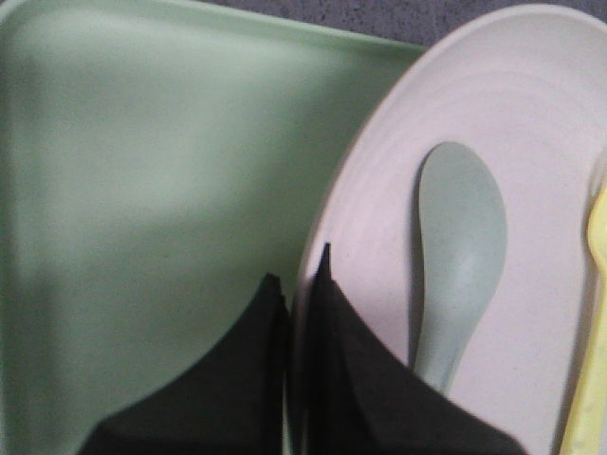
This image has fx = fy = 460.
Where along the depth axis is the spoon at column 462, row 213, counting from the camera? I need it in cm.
~18.9 cm
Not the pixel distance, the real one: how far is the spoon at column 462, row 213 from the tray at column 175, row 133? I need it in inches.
~4.6 in
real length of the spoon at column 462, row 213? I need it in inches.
~3.5 in
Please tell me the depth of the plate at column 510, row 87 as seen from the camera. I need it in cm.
~18.8 cm
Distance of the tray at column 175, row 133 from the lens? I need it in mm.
~170 mm
